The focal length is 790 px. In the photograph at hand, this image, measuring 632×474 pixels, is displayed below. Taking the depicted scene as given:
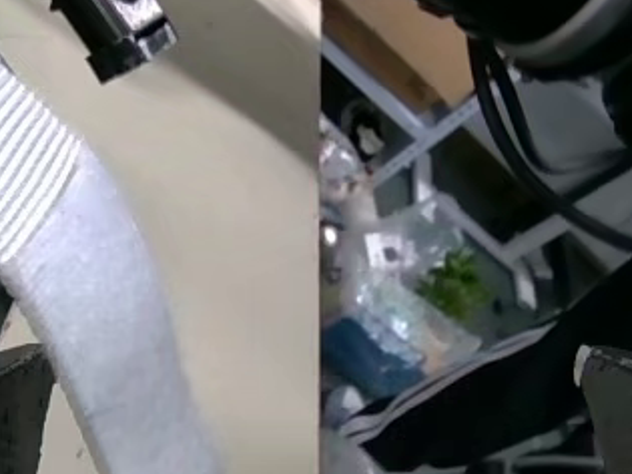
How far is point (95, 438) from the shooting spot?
7.5 cm

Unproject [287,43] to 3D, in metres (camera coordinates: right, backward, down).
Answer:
(-0.011, -0.287, -0.068)

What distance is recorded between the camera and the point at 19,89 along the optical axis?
74mm

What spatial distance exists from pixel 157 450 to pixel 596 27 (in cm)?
20.2

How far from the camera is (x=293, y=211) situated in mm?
232

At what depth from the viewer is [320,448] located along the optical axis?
0.187 meters

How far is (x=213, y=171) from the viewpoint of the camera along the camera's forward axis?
0.694 ft

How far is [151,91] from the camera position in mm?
208

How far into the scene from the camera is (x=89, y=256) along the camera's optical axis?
0.241ft

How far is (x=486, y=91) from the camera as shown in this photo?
0.931ft

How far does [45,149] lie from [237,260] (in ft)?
0.418

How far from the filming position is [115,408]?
0.074m

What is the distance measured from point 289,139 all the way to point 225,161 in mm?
38

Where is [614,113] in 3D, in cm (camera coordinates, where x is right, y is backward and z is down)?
(9.3, -26.0, -3.8)

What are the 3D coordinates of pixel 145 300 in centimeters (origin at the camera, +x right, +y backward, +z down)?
(-1.7, -7.9, 0.6)

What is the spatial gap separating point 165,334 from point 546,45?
7.80 inches
